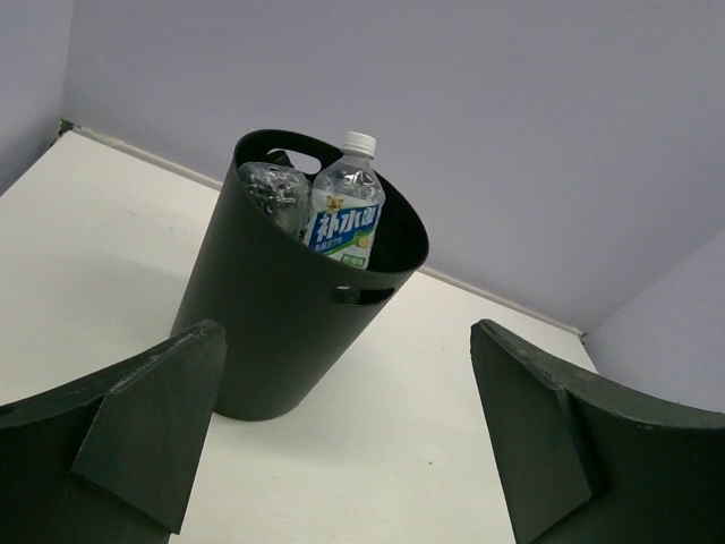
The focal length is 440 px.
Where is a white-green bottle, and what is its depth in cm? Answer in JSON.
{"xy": [348, 195], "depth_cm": 39.0}
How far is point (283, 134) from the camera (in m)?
0.430
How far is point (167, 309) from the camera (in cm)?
51.8
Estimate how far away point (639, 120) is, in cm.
74.5
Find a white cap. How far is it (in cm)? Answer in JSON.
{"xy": [358, 142], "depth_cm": 39.0}
